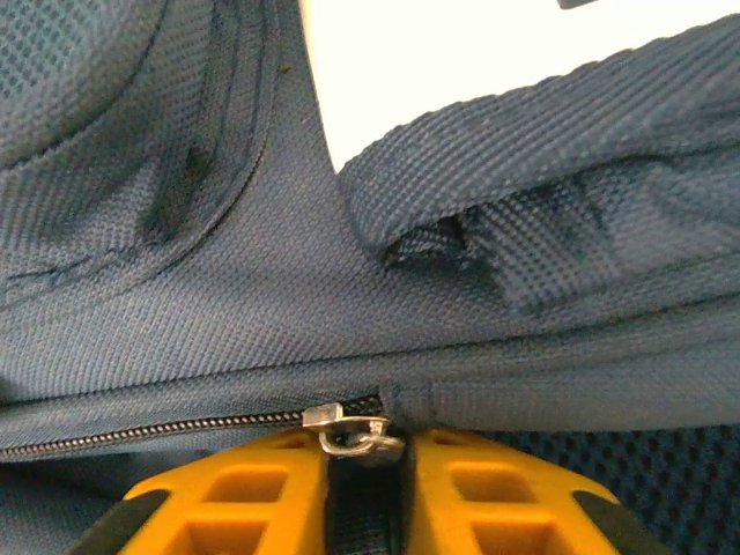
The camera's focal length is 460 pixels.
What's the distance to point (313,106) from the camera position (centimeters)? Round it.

7 cm.

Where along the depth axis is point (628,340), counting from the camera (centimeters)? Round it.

Roughly 6 cm.

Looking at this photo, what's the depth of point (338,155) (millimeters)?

The depth is 67 mm.

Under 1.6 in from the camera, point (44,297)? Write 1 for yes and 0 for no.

0

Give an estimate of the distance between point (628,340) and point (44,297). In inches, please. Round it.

Around 3 in, point to point.

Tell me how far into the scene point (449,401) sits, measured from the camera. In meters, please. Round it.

Maybe 0.07 m.

